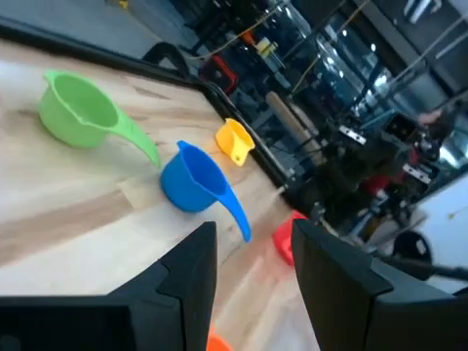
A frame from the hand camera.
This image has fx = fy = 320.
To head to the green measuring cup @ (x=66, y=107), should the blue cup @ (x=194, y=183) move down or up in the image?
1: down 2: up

2

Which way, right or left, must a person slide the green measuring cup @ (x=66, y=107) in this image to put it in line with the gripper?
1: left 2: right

2

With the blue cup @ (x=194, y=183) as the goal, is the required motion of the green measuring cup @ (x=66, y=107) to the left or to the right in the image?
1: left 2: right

2

